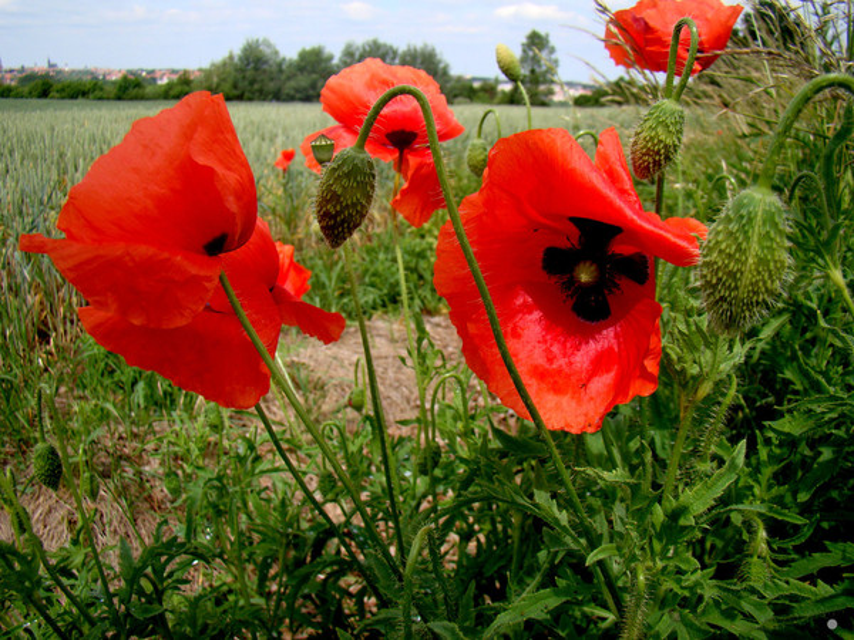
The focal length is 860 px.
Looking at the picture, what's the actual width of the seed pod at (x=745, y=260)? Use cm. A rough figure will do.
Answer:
2
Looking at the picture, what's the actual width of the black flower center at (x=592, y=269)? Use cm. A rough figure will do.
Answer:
3
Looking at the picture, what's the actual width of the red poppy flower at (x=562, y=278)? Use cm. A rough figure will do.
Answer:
8
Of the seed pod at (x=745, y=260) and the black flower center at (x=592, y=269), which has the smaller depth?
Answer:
seed pod
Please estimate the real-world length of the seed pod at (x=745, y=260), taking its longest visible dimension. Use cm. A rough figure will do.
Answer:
3
